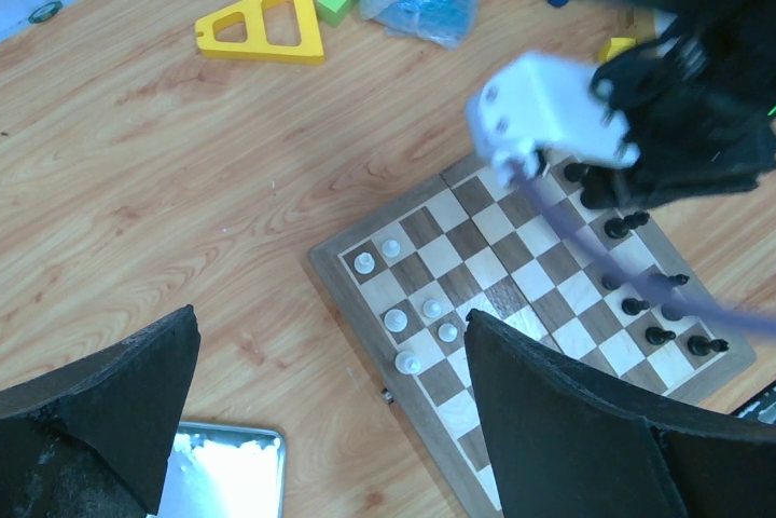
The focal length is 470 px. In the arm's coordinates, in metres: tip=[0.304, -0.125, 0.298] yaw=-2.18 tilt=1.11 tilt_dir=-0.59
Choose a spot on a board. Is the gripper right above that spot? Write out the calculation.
Board: at (484, 259)
Spot straight below the gripper: (345, 351)
Offset right in the image ≈ 0.124 m
Offset up in the image ≈ 0.081 m
Image right, in the arm's axes = (cos(yaw), sin(yaw)) = (cos(-2.18), sin(-2.18)) = (-0.572, -0.820)
Image up, in the arm's axes = (-sin(yaw), cos(yaw)) = (0.820, -0.572)
Move = offset right × image right + offset up × image up = 0.124 × (-0.572, -0.820) + 0.081 × (0.820, -0.572) = (-0.005, -0.148) m
Target = tip + move = (0.304, -0.125) + (-0.005, -0.148) = (0.299, -0.273) m
Distance to move = √((-0.005)² + (-0.148)²) = 0.148 m
Lined up (within 0.02 m)? 0.148 ≥ 0.02, so no
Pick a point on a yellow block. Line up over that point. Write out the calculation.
Yellow block: at (234, 49)
Spot straight below the gripper: (345, 351)
Offset right in the image ≈ -0.114 m
Offset up in the image ≈ 0.297 m
Image right, in the arm's axes = (cos(yaw), sin(yaw)) = (cos(-2.18), sin(-2.18)) = (-0.572, -0.820)
Image up, in the arm's axes = (-sin(yaw), cos(yaw)) = (0.820, -0.572)
Move = offset right × image right + offset up × image up = -0.114 × (-0.572, -0.820) + 0.297 × (0.820, -0.572) = (0.309, -0.076) m
Target = tip + move = (0.304, -0.125) + (0.309, -0.076) = (0.613, -0.201) m
Distance to move = √(0.309² + (-0.076)²) = 0.318 m
Already lined up (within 0.02 m)? 0.318 ≥ 0.02, so no
